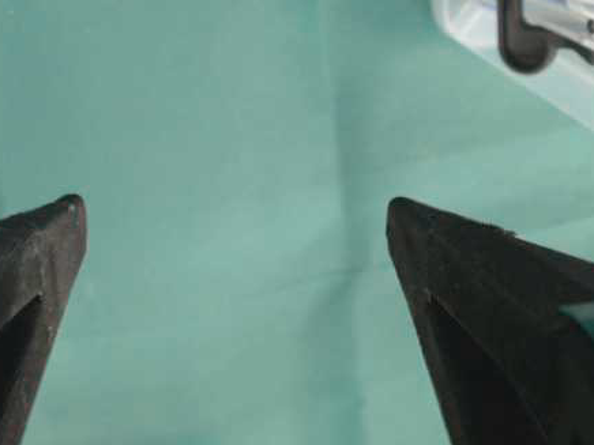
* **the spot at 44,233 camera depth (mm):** 137
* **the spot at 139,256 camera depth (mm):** 441
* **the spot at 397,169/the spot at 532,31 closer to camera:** spot at 532,31
